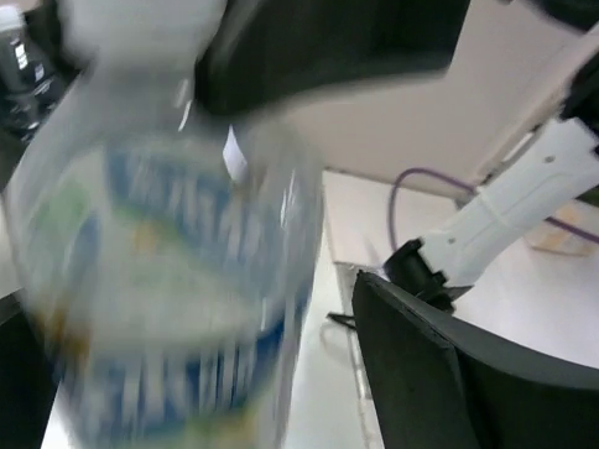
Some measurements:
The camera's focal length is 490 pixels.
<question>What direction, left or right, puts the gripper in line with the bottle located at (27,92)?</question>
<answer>Left.</answer>
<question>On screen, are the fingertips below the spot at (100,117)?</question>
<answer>Yes.</answer>
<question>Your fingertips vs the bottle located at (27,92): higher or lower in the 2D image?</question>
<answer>Lower.</answer>
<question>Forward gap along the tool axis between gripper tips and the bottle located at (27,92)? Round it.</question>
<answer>0.25 m.</answer>
